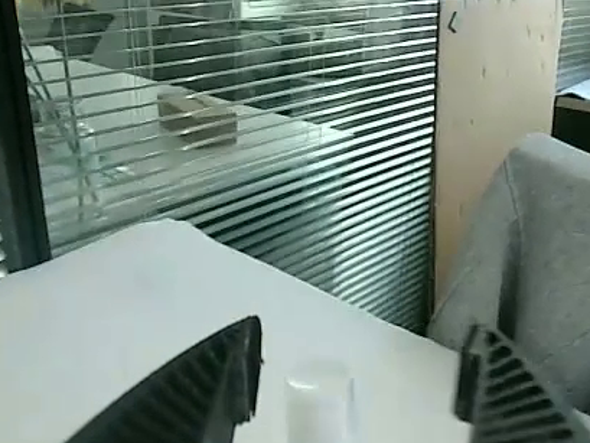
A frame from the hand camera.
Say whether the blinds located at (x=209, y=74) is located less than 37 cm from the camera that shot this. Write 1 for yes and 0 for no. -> 0
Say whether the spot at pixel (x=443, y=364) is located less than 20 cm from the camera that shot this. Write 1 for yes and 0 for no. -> 0
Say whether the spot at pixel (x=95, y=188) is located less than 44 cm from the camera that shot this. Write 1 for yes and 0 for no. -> 0
